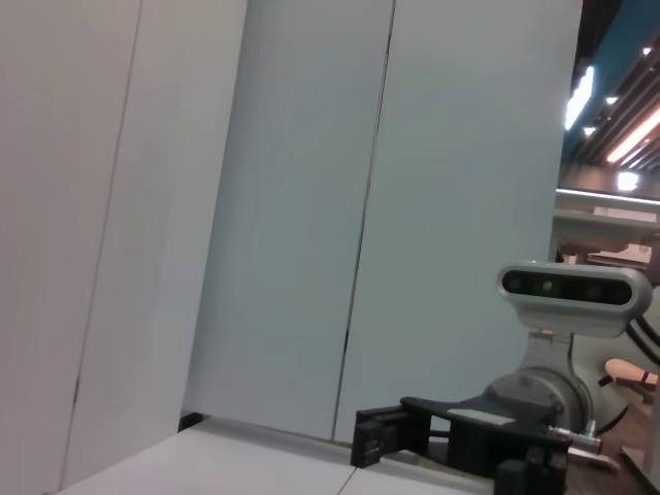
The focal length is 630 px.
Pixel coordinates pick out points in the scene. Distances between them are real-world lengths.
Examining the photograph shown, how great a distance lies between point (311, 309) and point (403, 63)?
53.8 centimetres

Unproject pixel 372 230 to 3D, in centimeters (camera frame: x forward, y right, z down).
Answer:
(128.5, 10.2, -4.1)

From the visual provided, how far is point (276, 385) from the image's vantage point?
4.384 feet

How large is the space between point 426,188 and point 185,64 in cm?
51.6

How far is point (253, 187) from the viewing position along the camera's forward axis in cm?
134.9

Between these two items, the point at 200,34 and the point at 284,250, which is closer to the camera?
the point at 200,34

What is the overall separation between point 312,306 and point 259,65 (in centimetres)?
52.8

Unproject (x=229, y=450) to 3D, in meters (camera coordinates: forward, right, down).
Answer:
(1.266, -0.188, 0.401)

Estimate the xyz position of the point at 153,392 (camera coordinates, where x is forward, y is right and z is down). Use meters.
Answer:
(1.217, -0.327, 0.274)

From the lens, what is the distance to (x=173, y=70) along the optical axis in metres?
1.108

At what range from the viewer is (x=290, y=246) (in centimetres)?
132.7

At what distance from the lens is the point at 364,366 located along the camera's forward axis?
1281mm

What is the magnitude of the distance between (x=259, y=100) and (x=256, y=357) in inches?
21.70

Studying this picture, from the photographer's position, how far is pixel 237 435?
53.42 inches

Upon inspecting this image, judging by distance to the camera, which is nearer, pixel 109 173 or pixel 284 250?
pixel 109 173

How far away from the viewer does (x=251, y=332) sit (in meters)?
1.351

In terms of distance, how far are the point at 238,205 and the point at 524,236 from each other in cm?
59.1

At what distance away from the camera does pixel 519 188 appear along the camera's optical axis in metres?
1.215

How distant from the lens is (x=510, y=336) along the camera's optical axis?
3.970 feet

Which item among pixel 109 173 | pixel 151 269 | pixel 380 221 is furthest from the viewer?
pixel 380 221

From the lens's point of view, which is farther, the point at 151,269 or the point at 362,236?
the point at 362,236

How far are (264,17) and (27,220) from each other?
29.01 inches

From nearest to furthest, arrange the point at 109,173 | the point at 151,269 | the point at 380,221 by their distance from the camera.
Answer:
1. the point at 109,173
2. the point at 151,269
3. the point at 380,221
